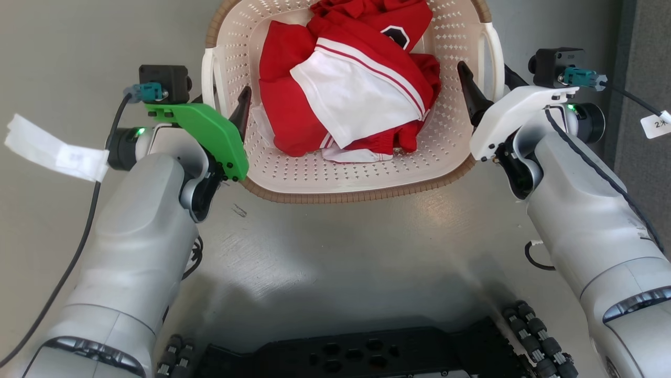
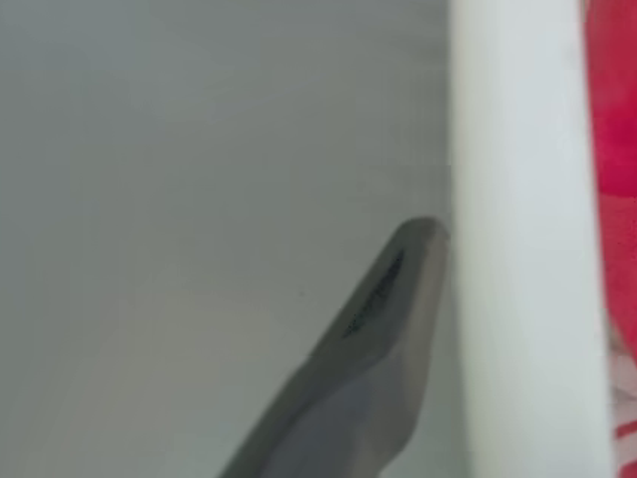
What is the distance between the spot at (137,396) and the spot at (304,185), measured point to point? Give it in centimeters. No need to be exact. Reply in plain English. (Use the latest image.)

Between the spot at (137,396) and the spot at (304,185), the distance is 8 cm.

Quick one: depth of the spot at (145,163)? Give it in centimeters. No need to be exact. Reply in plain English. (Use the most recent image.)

From the look of it, the spot at (145,163) is 24 cm from the camera.

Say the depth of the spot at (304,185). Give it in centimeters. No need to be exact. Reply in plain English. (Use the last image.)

The spot at (304,185) is at a depth of 23 cm.

